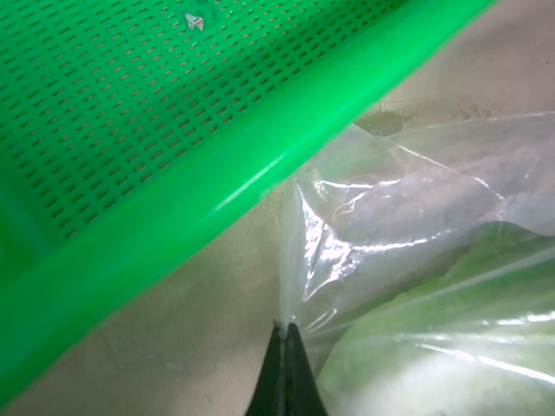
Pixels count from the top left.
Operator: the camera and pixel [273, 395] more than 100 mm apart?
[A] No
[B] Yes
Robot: A
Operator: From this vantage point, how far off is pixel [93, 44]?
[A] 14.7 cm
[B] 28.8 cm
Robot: A
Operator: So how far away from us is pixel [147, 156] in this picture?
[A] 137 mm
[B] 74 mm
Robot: A
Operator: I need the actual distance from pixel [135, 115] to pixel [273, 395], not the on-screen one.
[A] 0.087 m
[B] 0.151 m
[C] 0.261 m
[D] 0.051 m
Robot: B
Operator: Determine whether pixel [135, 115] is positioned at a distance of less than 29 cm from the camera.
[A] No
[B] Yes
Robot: B
